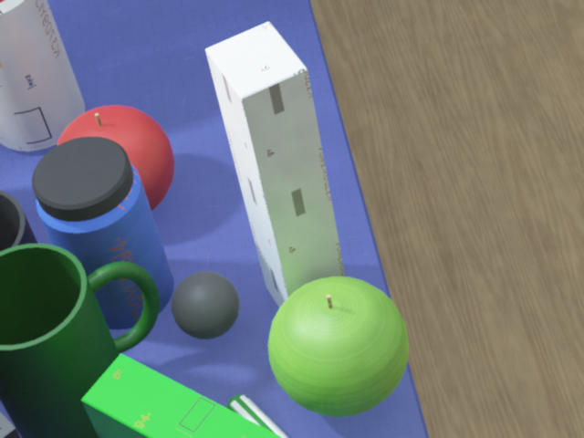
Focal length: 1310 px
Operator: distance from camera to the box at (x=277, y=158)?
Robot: 71.0 centimetres
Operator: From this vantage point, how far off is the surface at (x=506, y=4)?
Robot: 225.8 centimetres
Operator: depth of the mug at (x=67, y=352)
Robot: 72.9 centimetres
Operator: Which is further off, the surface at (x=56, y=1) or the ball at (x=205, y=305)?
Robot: the surface at (x=56, y=1)
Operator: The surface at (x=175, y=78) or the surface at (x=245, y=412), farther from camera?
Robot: the surface at (x=175, y=78)
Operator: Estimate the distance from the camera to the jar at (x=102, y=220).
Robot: 76.9 centimetres
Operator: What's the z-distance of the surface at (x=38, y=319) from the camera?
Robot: 80.7 centimetres
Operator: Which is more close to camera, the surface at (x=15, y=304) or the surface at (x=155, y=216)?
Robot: the surface at (x=15, y=304)
